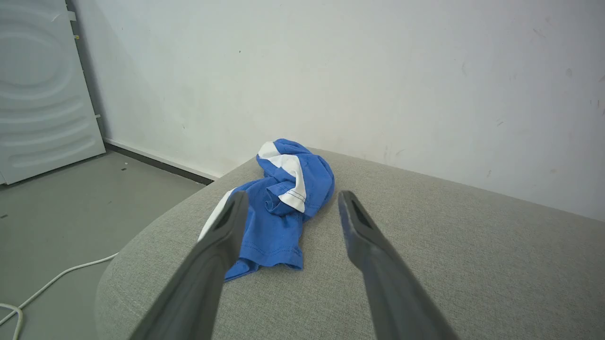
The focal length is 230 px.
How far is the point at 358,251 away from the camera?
76 millimetres

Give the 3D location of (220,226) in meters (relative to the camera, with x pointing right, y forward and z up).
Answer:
(-0.029, 0.083, -0.022)

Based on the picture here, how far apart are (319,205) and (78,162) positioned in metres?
1.600

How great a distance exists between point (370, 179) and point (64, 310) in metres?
0.837

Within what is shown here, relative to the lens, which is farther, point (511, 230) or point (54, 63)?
point (54, 63)

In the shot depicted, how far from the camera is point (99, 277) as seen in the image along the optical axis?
25.88 inches

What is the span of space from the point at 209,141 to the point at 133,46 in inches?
20.43

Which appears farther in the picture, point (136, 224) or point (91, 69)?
point (91, 69)

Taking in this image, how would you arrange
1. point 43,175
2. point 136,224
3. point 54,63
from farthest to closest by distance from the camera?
point 43,175 → point 54,63 → point 136,224

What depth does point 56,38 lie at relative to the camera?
954 mm

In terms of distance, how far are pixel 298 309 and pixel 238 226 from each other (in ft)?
0.630

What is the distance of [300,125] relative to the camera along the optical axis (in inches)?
30.42

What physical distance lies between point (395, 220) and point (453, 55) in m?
0.449

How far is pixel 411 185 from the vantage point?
0.426 metres

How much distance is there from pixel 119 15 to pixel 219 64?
547 mm

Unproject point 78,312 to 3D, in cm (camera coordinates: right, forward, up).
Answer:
(-57.7, 56.6, -38.5)

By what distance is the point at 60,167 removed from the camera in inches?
44.01

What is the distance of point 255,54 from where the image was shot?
29.17 inches

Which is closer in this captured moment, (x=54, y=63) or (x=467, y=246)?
(x=467, y=246)

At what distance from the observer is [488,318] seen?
0.217 m

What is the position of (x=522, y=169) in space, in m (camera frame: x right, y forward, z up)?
(0.550, 0.556, -0.012)

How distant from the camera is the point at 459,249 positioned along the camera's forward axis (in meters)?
0.286

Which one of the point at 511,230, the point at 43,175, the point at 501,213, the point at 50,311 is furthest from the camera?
the point at 43,175
